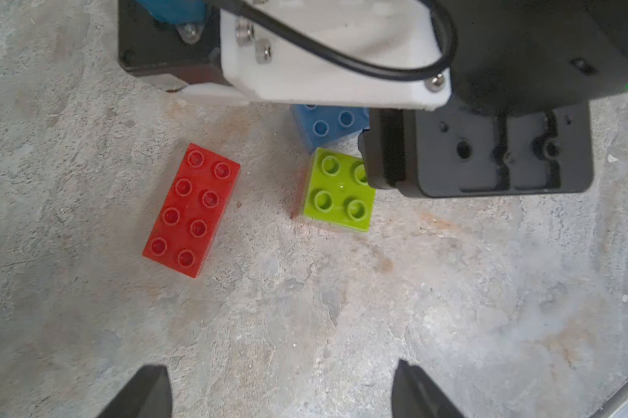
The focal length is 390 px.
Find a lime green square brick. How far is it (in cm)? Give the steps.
Position in the image: (340, 194)
Endpoints: (308, 181), (374, 197)
Apparent size = sqrt((374 - 308)**2 + (197 - 181)**2) = 68 px
Actual size ~ 3.5 cm
Distance = focal length * actual size / apparent size = 390 * 3.5 / 68 = 20.1 cm
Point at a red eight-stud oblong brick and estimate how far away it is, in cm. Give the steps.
Position in the image: (179, 242)
Endpoints: (165, 198), (218, 221)
Apparent size = sqrt((218 - 165)**2 + (221 - 198)**2) = 58 px
Actual size ~ 3.1 cm
Distance = focal length * actual size / apparent size = 390 * 3.1 / 58 = 20.8 cm
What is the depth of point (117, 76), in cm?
24.1
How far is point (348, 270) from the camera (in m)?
0.233
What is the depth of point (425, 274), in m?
0.236
